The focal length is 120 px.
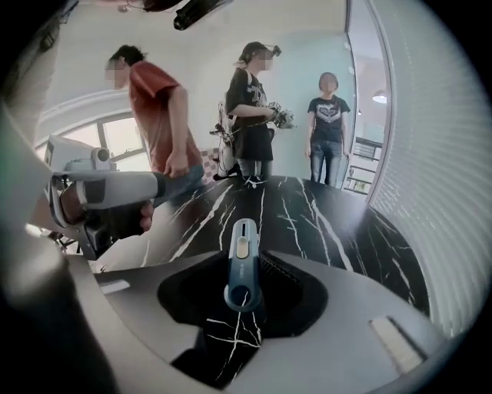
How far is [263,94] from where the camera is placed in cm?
70.1

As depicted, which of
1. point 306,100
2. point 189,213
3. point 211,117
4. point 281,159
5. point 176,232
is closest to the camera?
point 176,232

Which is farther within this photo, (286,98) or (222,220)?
(286,98)

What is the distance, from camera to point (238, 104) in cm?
62.9

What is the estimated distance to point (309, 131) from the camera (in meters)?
1.129

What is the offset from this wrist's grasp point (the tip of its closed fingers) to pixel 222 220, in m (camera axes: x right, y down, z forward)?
(-0.064, 0.016, 0.205)

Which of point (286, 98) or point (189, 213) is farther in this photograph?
point (286, 98)

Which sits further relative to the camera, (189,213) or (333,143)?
(333,143)

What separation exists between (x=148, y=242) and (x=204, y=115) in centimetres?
261.5

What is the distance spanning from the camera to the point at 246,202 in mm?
379

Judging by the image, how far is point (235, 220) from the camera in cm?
30.9

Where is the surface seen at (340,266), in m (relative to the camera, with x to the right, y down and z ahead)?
(0.175, 0.135, 0.165)

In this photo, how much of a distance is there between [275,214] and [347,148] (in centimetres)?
130.2

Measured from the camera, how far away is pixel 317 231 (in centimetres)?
24.8

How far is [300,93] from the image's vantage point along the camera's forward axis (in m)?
1.103

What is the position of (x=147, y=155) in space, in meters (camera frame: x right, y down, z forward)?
(-2.353, -0.934, 2.189)

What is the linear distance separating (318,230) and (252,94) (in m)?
0.871

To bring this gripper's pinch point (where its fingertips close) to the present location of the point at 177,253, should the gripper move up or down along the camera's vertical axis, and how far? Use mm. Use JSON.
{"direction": "down", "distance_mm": 76}

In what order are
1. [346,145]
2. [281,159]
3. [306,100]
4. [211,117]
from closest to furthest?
[346,145]
[306,100]
[281,159]
[211,117]

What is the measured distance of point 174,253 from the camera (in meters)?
0.223

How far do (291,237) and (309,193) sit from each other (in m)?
0.228

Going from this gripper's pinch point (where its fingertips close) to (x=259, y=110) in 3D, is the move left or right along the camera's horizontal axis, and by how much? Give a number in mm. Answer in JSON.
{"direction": "right", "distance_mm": 87}

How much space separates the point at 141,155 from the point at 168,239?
3084 mm

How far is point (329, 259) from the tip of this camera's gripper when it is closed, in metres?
0.198

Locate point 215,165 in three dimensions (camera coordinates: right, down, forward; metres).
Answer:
(-0.443, -0.410, 1.562)

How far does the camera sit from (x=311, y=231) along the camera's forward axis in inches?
9.90

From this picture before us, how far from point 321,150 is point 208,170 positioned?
1.365 meters
